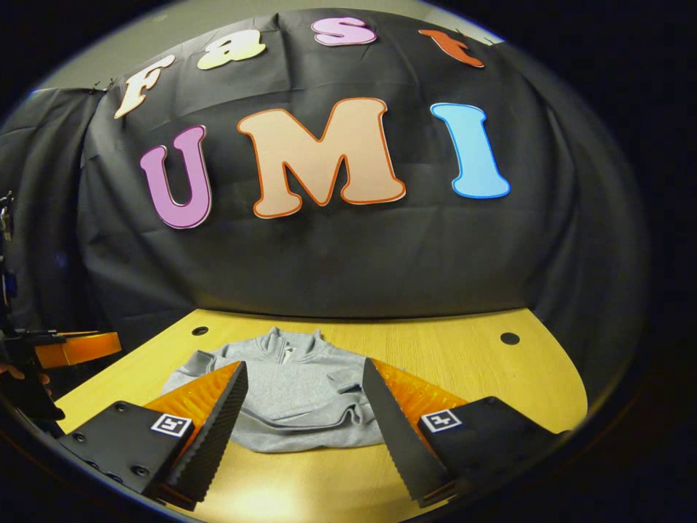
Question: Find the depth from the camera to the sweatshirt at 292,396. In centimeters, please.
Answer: about 31.7 cm

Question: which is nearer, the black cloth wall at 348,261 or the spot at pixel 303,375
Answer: the spot at pixel 303,375

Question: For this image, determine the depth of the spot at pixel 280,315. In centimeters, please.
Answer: about 62.9 cm

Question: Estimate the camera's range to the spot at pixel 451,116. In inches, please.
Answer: about 19.0 in

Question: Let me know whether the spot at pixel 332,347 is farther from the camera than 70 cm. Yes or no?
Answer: no

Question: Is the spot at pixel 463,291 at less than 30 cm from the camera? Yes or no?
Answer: no

